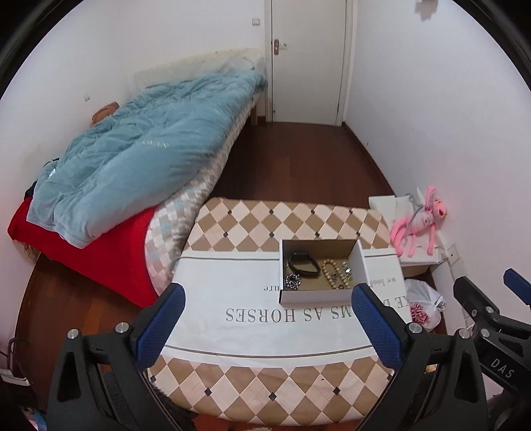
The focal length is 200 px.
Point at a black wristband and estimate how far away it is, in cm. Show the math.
Pixel: (299, 256)
Edges: (304, 251), (304, 277)
Size in pixels = 277 - 251 = 26 px
Actual size ≈ 5.7 cm
Depth = focal length · actual size / size in pixels = 200 · 5.7 / 26 = 43.8 cm
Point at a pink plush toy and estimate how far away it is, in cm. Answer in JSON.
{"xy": [430, 217], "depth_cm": 74.0}
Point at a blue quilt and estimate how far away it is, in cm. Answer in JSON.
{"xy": [129, 162], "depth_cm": 48.0}
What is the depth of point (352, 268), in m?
0.439
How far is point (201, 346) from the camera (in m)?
0.339
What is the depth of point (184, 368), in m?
0.303
